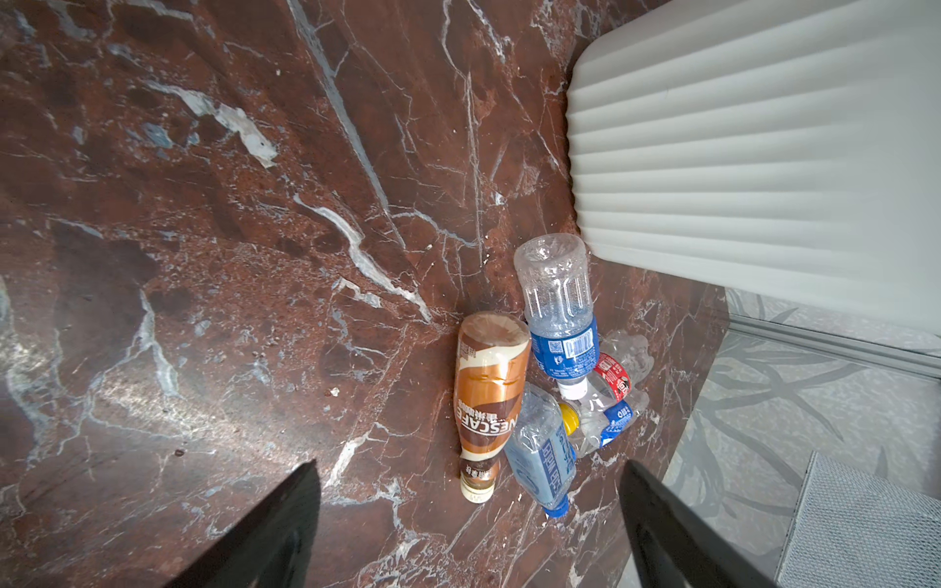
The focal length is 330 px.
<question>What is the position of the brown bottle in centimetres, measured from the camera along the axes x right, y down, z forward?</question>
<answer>[1.9, 3.2, 24.6]</answer>
